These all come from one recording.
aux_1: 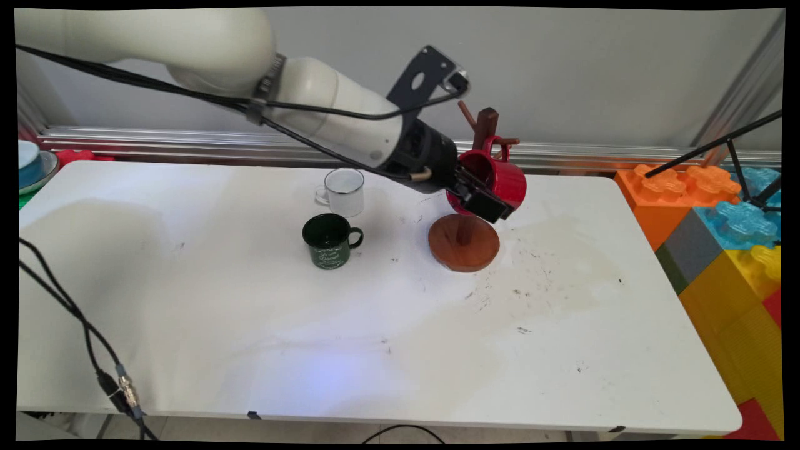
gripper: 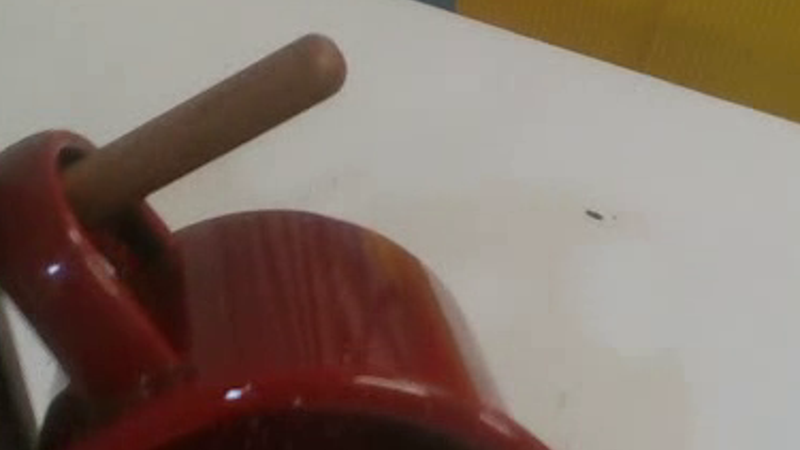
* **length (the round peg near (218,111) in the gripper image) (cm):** 4
